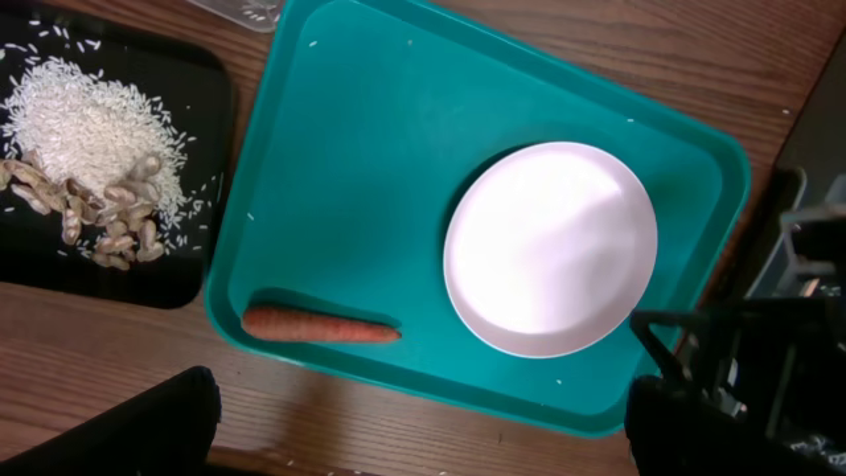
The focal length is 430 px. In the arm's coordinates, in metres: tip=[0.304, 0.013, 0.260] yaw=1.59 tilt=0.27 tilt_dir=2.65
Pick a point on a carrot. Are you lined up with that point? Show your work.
Carrot: at (278, 324)
Spot straight below the gripper: (379, 211)
Gap right in the picture: about -0.083 m
Gap up in the picture: about -0.087 m
Picture right, in the arm's axes = (cos(yaw), sin(yaw)) = (cos(1.59), sin(1.59)) = (-0.019, 1.000)
Picture up, in the arm's axes = (-sin(yaw), cos(yaw)) = (-1.000, -0.019)
Move = gap right * picture right + gap up * picture up = -0.083 * (-0.019, 1.000) + (-0.087) * (-1.000, -0.019) = (0.089, -0.081) m
New position = tip + move = (0.304, 0.013) + (0.089, -0.081) = (0.393, -0.068) m
Length of the move = sqrt(0.089^2 + (-0.081)^2) = 0.120 m
Lined up (within 0.02 m)? 0.120 >= 0.02, so no
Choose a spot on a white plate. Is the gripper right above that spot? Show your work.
White plate: at (550, 250)
Spot straight below the gripper: (379, 211)
Gap right in the picture: about 0.147 m
Gap up in the picture: about -0.036 m
Picture right, in the arm's axes = (cos(yaw), sin(yaw)) = (cos(1.59), sin(1.59)) = (-0.019, 1.000)
Picture up, in the arm's axes = (-sin(yaw), cos(yaw)) = (-1.000, -0.019)
Move = gap right * picture right + gap up * picture up = 0.147 * (-0.019, 1.000) + (-0.036) * (-1.000, -0.019) = (0.033, 0.148) m
New position = tip + move = (0.304, 0.013) + (0.033, 0.148) = (0.337, 0.161) m
Length of the move = sqrt(0.033^2 + 0.148^2) = 0.152 m
Lined up (within 0.02 m)? 0.152 >= 0.02, so no
